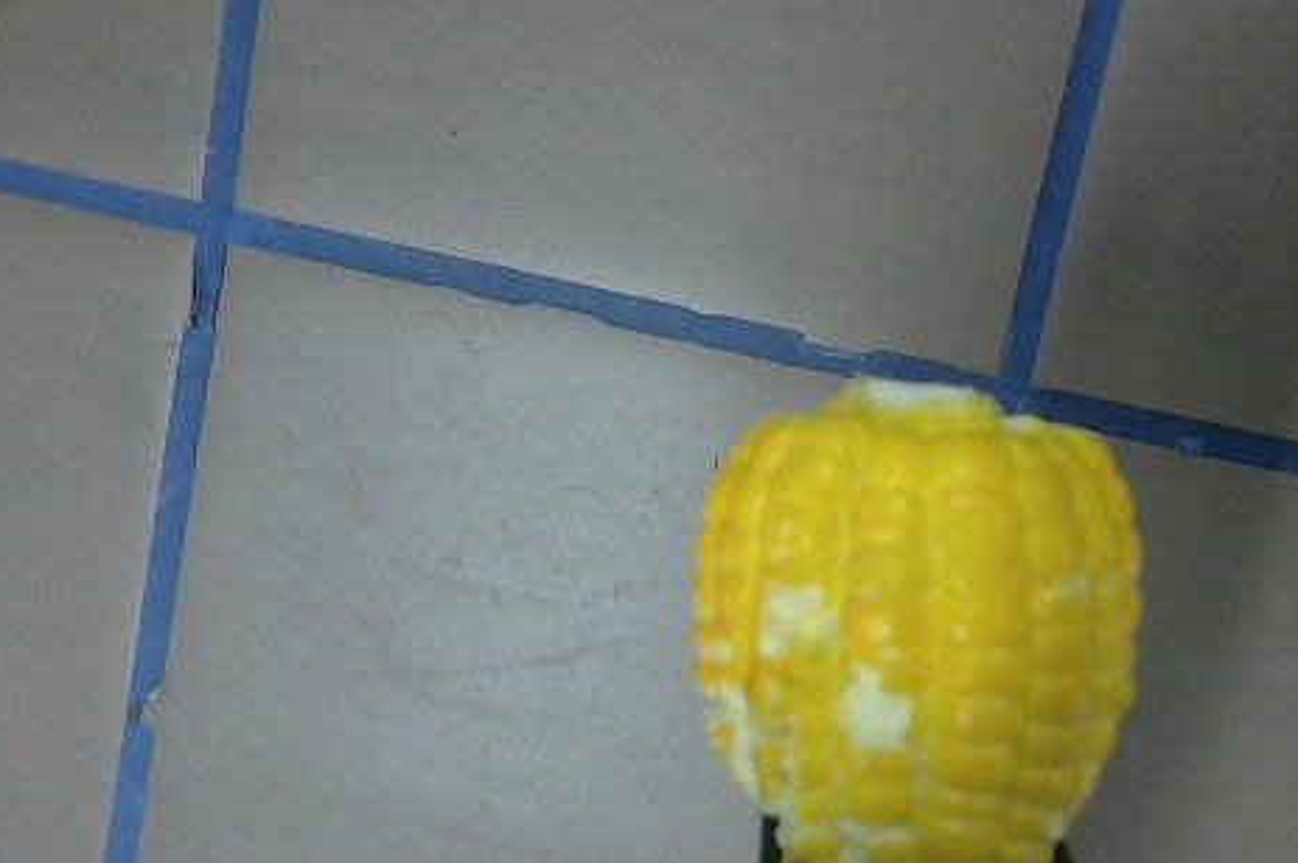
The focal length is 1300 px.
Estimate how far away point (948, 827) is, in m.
0.125
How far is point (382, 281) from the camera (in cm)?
37.9
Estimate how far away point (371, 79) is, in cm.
37.1
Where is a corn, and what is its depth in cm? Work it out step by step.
Location: (915, 567)
Edges: (710, 727), (1114, 727)
Span in pixels = 1114 - 710 = 404 px
Actual span: about 4.1 cm
Distance from the camera = focal length * actual span / span in pixels = 1300 * 4.1 / 404 = 13.2 cm
